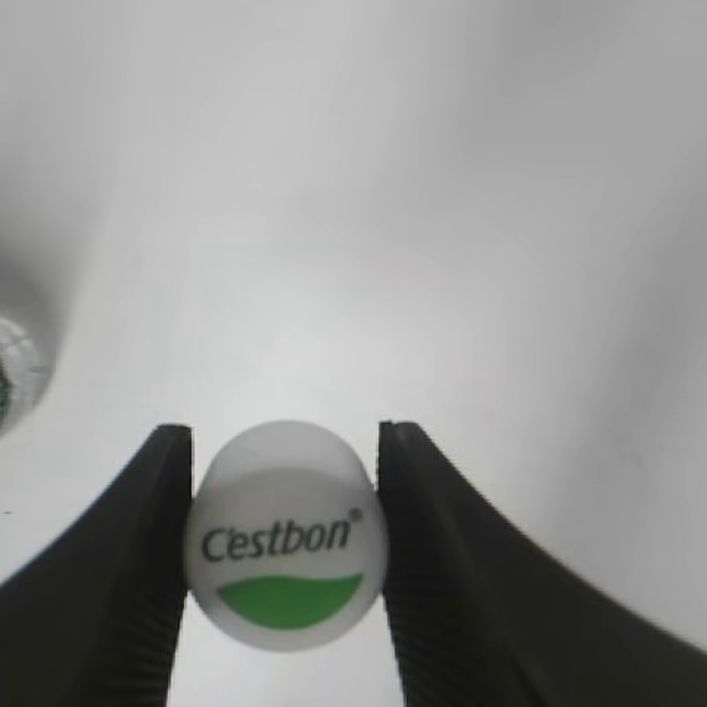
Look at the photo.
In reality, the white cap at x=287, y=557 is 2.9 centimetres wide.
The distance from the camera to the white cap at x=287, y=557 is 10.2 centimetres.
